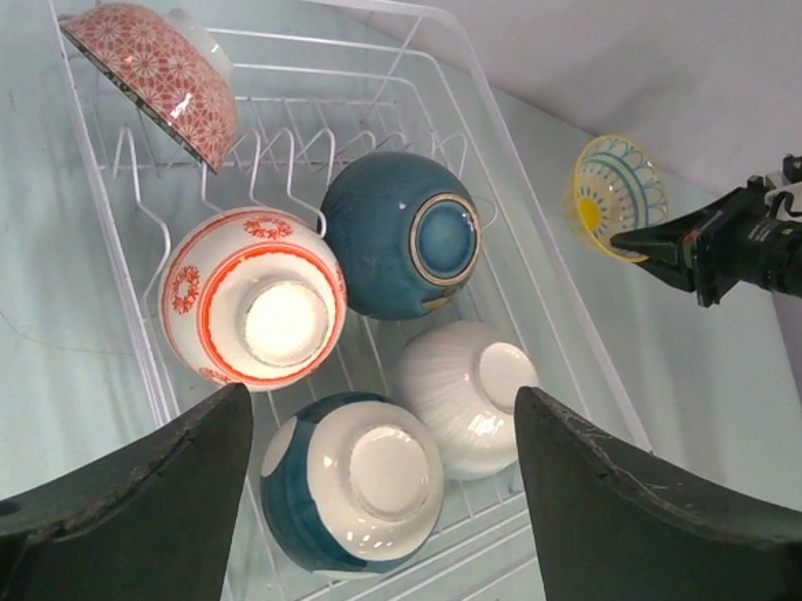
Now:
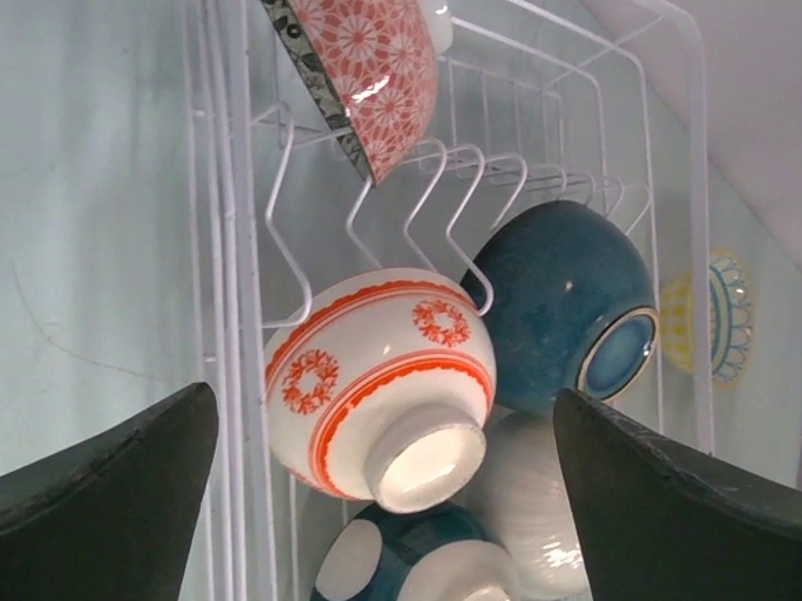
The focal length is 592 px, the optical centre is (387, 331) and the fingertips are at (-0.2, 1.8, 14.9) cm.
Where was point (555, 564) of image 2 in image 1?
[476, 432]
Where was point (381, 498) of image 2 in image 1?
[256, 354]
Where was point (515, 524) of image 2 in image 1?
[428, 401]
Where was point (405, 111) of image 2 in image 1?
[198, 102]
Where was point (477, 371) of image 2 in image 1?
[305, 254]
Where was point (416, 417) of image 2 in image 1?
[259, 284]
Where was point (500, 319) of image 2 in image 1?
[341, 237]
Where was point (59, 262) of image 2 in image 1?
[22, 286]
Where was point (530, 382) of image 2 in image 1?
[380, 277]
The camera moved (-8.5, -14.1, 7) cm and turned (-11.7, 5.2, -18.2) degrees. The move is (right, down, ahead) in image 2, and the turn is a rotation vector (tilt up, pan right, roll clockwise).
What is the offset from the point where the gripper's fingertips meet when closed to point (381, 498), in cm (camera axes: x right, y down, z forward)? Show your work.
Same point in image 1: (256, 354)
Lens distortion: small
Without the rotation = (256, 354) rotated by (11.7, -5.2, 18.2) degrees = (215, 180)
Parallax in y = 180 - 498 = -318 px
Pixels from centre = 180 - 331 = -151 px
Depth = (focal length * move down - pixels from centre * move ahead) / parallax = (592 * (-14.1) - (-151) * 7) / (-318) = (-8347.2 - (-1057)) / (-318) = -7290.2 / (-318) = 22.9 cm
Right of the camera = (x - centre x) * depth / focal length = (381 - 387) * 22.9 / 592 = -0.2 cm
Down from the camera = (y - centre y) * depth / focal length = (498 - 331) * 22.9 / 592 = 6.5 cm
From the fingertips = (right, down, depth) - fingertips = (-0.2, 6.5, 22.9) - (-0.2, 1.8, 14.9) = (0.0, 4.7, 8.0) cm
Between the fingers? no
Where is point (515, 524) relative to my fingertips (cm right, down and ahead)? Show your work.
Same point in image 1: (428, 401)
Lens distortion: small
Without the rotation = (428, 401) rotated by (11.7, -5.2, 18.2) degrees = (370, 282)
Parallax in y = 282 - 524 = -242 px
Pixels from centre = 282 - 331 = -49 px
Depth = (focal length * move down - pixels from centre * move ahead) / parallax = (592 * (-14.1) - (-49) * 7) / (-242) = (-8347.2 - (-343)) / (-242) = -8004.2 / (-242) = 33.1 cm
Right of the camera = (x - centre x) * depth / focal length = (515 - 387) * 33.1 / 592 = 7.2 cm
Down from the camera = (y - centre y) * depth / focal length = (524 - 331) * 33.1 / 592 = 10.8 cm
From the fingertips = (right, down, depth) - fingertips = (7.2, 10.8, 33.1) - (-0.2, 1.8, 14.9) = (7.4, 9.0, 18.2) cm
Between the fingers? no
